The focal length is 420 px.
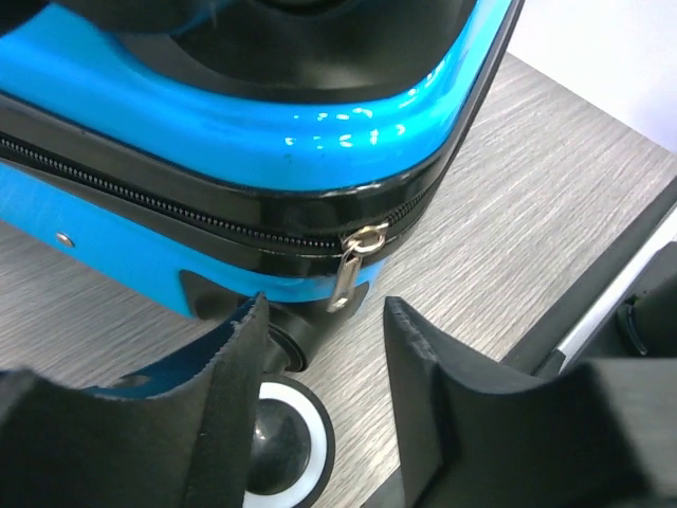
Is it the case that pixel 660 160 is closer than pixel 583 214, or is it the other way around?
pixel 583 214

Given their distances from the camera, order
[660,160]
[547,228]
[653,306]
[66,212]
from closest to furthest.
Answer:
[66,212], [653,306], [547,228], [660,160]

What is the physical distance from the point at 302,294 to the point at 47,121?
9.8cm

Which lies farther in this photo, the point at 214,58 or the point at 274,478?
the point at 274,478

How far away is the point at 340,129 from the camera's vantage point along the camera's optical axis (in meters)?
0.100

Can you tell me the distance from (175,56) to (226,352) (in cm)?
6.8

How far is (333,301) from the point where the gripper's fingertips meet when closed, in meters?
0.004

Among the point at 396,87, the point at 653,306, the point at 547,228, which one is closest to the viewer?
the point at 396,87

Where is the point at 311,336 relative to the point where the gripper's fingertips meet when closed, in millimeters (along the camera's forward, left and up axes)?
(41, 9, -18)

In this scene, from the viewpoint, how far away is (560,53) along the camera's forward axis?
0.472 metres

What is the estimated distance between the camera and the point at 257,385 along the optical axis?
124 mm

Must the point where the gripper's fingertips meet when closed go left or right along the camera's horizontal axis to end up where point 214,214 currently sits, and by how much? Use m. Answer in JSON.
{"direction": "left", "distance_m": 0.033}

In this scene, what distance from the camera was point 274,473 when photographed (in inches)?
5.99

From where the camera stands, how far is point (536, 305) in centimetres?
27.3

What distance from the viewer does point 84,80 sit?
0.342ft

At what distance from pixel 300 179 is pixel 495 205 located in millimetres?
254

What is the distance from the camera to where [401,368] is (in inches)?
4.64

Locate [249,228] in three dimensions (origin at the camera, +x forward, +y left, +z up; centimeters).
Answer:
(12.3, 2.7, 0.8)

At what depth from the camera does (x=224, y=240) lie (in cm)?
13.2

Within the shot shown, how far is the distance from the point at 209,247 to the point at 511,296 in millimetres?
209

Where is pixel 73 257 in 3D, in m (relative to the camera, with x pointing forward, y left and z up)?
(0.242, 0.156, -0.001)

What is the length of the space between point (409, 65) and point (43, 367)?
219 millimetres

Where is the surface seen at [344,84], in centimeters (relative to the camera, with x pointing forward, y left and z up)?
(9.6, -0.1, 4.0)

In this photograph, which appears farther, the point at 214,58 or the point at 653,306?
the point at 653,306

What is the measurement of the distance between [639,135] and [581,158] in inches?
3.85

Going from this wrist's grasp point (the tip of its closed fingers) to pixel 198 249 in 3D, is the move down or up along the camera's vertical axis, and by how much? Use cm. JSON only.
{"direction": "up", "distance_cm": 2.1}

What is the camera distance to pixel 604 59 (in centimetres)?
44.5
